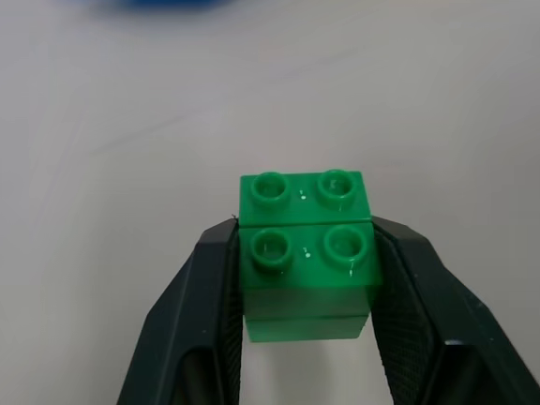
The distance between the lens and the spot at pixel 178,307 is 6.3 cm.
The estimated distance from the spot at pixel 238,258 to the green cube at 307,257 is 1.5 cm.
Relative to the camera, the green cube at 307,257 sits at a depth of 8.1 cm.
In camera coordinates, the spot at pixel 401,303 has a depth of 6.8 cm.
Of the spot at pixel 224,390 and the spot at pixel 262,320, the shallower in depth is the spot at pixel 224,390.
